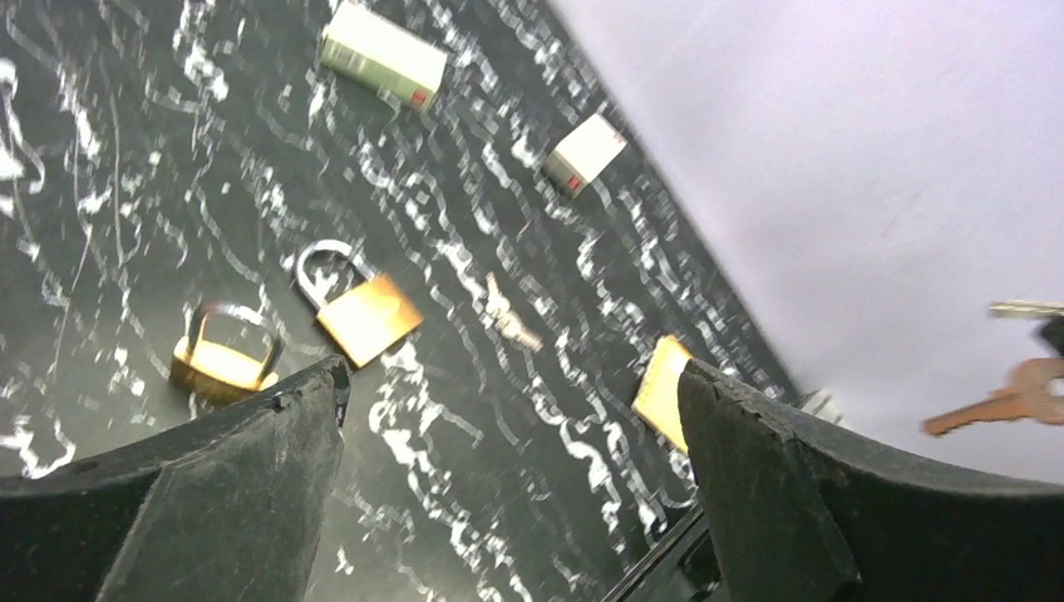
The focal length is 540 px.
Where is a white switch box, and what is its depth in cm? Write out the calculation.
Location: (585, 151)
Edges: (566, 137), (600, 171)
Apparent size = √((600 − 566)² + (171 − 137)²) = 48 px
Real size ≈ 5.5 cm
Distance from the camera = focal length × real size ÷ apparent size = 540 × 5.5 ÷ 48 = 61.9 cm
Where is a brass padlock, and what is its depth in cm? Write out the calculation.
Location: (370, 316)
Edges: (320, 321), (373, 277)
Apparent size = √((373 − 320)² + (321 − 277)²) = 69 px
Real size ≈ 5.4 cm
Distance from the camera = focal length × real size ÷ apparent size = 540 × 5.4 ÷ 69 = 42.3 cm
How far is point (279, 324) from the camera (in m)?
0.385
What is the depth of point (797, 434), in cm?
9.2
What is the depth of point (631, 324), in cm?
59.0
